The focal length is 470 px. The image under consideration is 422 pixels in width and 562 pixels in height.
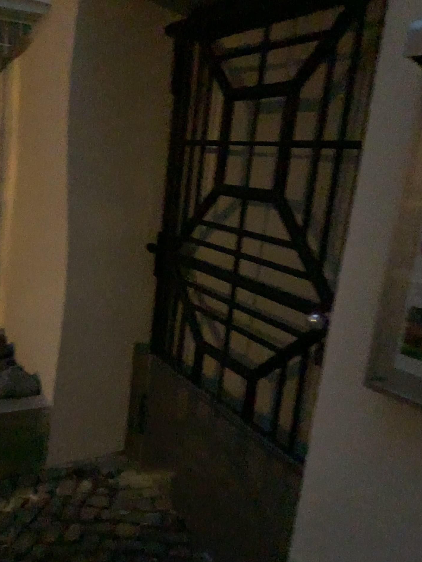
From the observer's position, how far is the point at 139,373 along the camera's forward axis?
2283mm

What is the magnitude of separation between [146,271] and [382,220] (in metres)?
1.53

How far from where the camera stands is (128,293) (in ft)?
7.26

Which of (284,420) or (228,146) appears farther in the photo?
(228,146)

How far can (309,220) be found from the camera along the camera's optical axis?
1.50 m

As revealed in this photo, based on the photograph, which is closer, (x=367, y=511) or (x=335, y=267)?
(x=367, y=511)

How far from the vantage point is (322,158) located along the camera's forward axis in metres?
1.54

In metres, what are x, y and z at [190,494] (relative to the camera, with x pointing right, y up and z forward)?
(-0.08, -0.88, 1.97)

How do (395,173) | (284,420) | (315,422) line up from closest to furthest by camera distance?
(395,173), (315,422), (284,420)

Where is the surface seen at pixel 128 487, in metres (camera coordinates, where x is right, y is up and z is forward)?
(-0.36, -0.91, 2.09)

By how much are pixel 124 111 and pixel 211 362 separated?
1140mm

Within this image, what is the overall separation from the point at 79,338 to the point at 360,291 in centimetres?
158

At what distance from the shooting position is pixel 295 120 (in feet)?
5.13

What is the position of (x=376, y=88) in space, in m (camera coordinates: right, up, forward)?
(0.29, 0.34, 0.84)

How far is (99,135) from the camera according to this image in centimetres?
197

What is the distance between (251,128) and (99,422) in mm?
1524

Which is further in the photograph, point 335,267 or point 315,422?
point 335,267

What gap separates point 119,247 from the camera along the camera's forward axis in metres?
2.13

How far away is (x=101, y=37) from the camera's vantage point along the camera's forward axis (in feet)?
6.16

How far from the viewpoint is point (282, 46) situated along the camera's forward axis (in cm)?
167

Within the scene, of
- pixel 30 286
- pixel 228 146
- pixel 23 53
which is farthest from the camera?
pixel 23 53

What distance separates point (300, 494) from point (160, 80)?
1.73m

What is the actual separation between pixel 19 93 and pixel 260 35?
2111 mm
